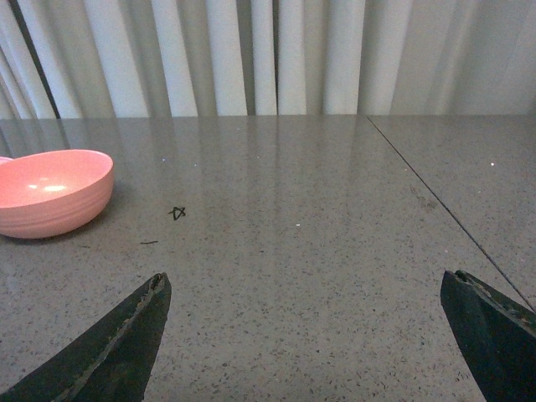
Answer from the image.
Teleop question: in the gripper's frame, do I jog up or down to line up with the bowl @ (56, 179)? Down.
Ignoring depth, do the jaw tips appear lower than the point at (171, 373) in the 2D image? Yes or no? No.
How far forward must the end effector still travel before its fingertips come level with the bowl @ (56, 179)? 28.6cm.
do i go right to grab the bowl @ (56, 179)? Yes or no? No.
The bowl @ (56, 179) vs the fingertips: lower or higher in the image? Higher.
